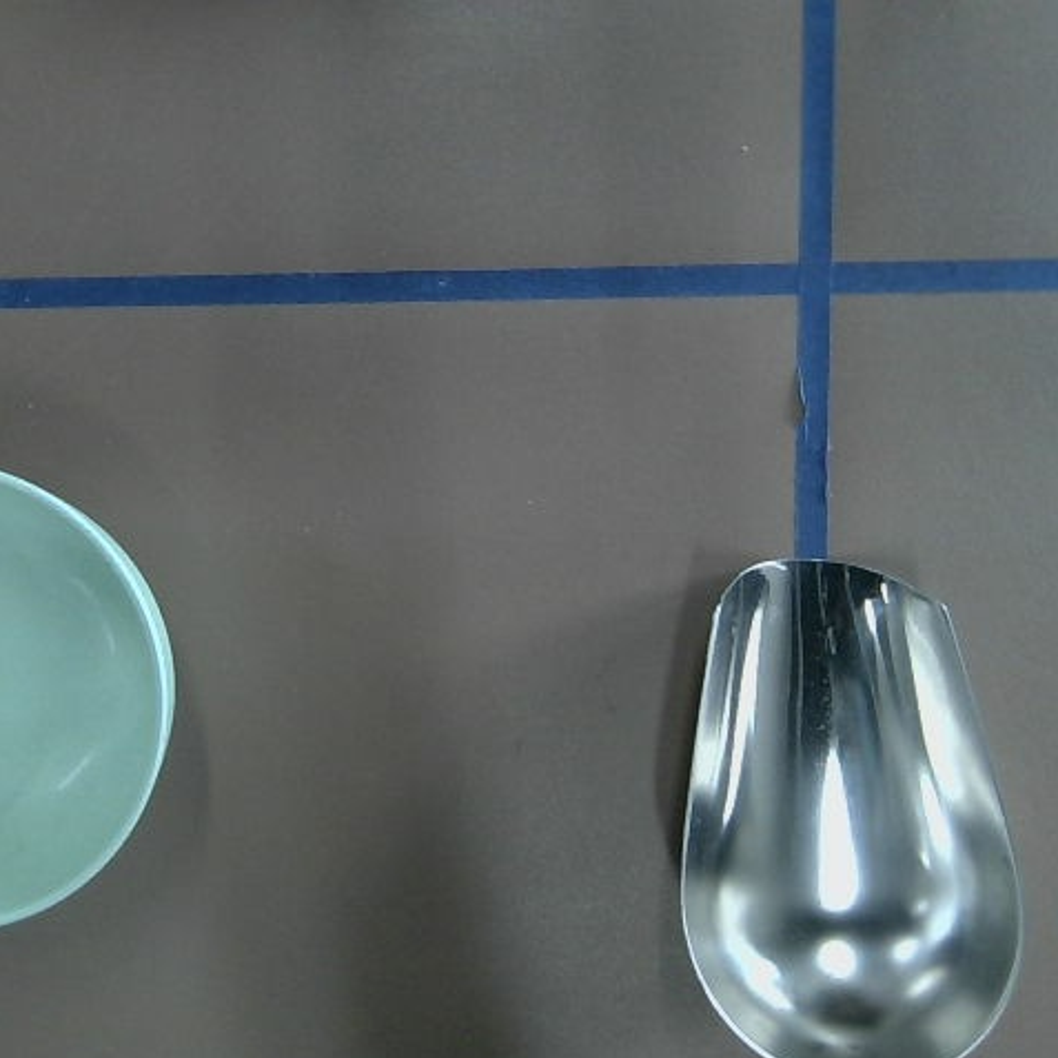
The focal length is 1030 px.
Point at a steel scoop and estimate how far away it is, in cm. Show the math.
Position in the image: (848, 832)
Endpoints: (686, 812), (1003, 812)
Size in the image = 1003 - 686 = 317 px
True size ≈ 9.5 cm
Depth = focal length · true size / size in the image = 1030 · 9.5 / 317 = 30.9 cm
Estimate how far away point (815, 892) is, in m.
0.308
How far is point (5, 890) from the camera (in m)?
0.311
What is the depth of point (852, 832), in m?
0.305
